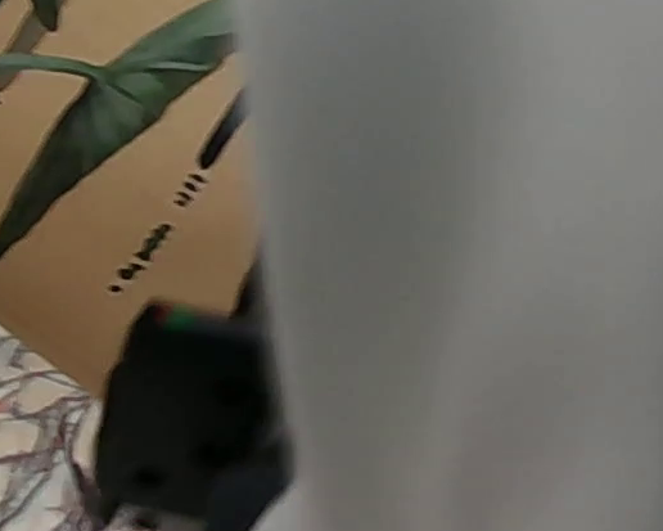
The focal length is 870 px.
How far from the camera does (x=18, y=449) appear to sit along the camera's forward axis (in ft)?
1.908

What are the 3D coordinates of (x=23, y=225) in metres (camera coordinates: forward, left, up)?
(0.721, 0.269, 0.032)

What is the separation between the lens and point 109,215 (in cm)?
72.1

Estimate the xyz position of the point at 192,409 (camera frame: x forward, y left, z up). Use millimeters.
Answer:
(137, 22, -24)

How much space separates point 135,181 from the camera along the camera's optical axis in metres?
0.712

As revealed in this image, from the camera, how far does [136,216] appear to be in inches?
28.46

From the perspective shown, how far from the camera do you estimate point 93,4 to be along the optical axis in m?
0.657

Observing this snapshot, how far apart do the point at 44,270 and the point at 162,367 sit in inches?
25.36

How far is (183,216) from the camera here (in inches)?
28.54

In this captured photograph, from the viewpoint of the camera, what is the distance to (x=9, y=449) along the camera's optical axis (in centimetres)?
57.2

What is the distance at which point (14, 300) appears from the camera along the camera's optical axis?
0.745 meters

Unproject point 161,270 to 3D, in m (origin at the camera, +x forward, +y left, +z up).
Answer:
(0.743, 0.148, -0.005)

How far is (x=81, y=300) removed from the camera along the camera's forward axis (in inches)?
29.49

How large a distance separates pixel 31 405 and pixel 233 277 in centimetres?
21.2
